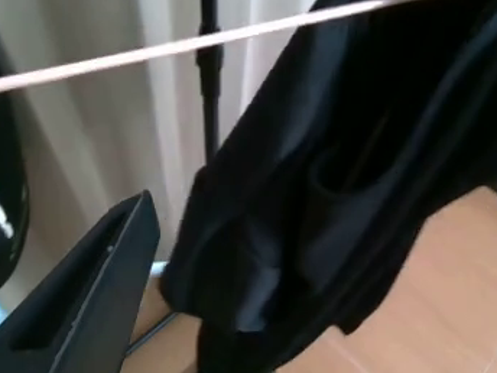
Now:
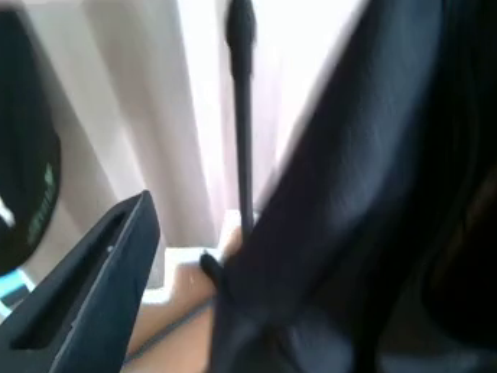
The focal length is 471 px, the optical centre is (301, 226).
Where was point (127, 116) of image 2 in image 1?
[92, 133]
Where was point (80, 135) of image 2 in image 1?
[49, 153]
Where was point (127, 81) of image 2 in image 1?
[93, 100]
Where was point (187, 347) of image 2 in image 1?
[156, 357]
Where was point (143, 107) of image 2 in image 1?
[108, 124]
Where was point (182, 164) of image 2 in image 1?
[145, 177]
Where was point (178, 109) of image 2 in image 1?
[141, 124]
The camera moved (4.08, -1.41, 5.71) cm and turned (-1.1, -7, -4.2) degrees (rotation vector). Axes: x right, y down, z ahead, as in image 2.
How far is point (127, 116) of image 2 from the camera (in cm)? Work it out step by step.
Same point in image 1: (92, 133)
Lens distortion: small
Corrected for the turn = (92, 133) rotated by (1.1, 7, 4.2) degrees = (164, 115)
Shift in x = 164 - 127 = 37 px
Pixels from centre = 164 - 301 = -137 px
Depth = (focal length × move right - pixels from centre × move ahead) / shift = (471 × 4.08 - (-137) × 5.71) / 37 = (1921.68 - (-782.27)) / 37 = 2703.95 / 37 = 73.1 cm
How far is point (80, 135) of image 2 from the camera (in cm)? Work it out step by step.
Same point in image 1: (49, 153)
Lens distortion: small
Corrected for the turn = (49, 153) rotated by (1.1, 7, 4.2) degrees = (124, 133)
Shift in x = 124 - 80 = 44 px
Pixels from centre = 124 - 301 = -177 px
Depth = (focal length × move right - pixels from centre × move ahead) / shift = (471 × 4.08 - (-177) × 5.71) / 44 = (1921.68 - (-1010.67)) / 44 = 2932.35 / 44 = 66.6 cm
